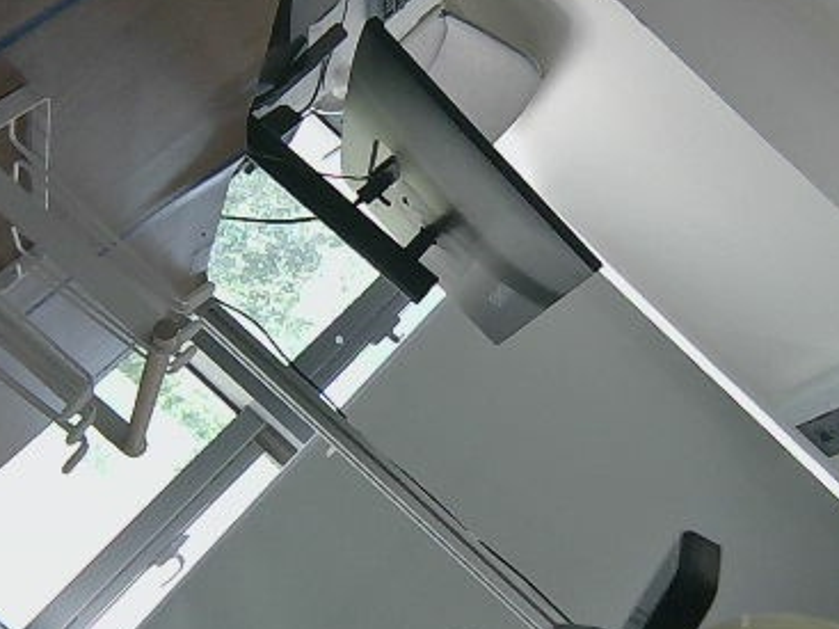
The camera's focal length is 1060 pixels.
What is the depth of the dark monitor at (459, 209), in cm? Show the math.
True size ≈ 31.2 cm
Edges: (347, 88), (547, 305)
Apparent size = sqrt((547 - 347)^2 + (305 - 88)^2) = 295 px
Distance from the camera = focal length * true size / apparent size = 1060 * 31.2 / 295 = 112.1 cm
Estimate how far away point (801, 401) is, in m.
2.708
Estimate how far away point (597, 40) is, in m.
2.372
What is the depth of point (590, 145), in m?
2.629
